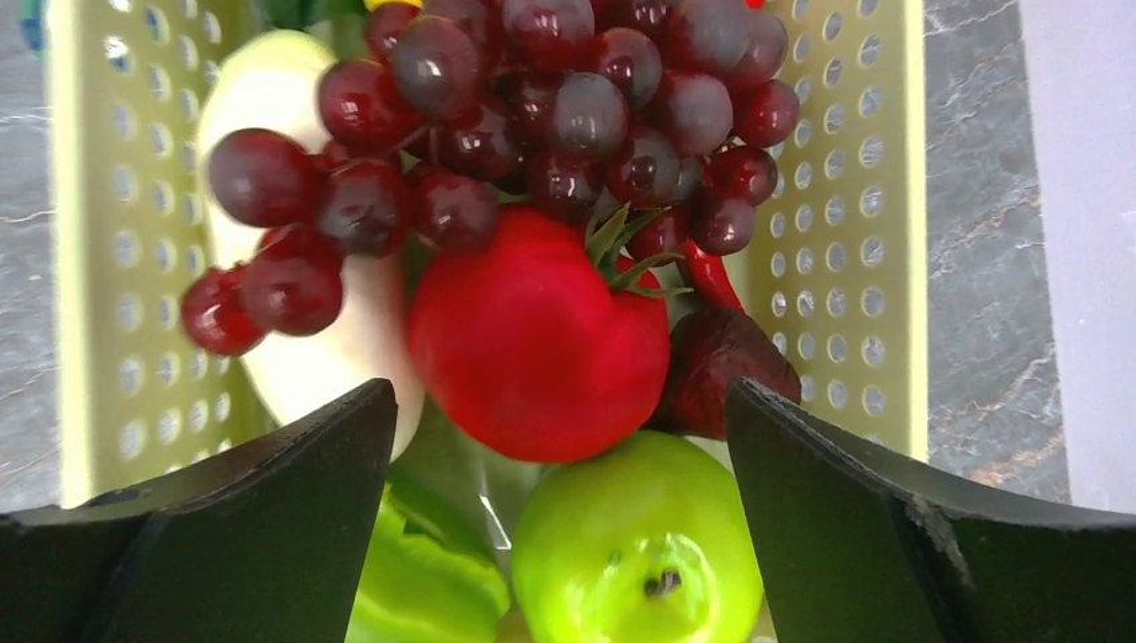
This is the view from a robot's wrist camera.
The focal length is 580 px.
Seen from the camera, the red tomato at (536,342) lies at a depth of 5.6 inches.
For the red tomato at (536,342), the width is 2.8 inches.
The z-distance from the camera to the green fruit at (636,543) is 6.2 inches.
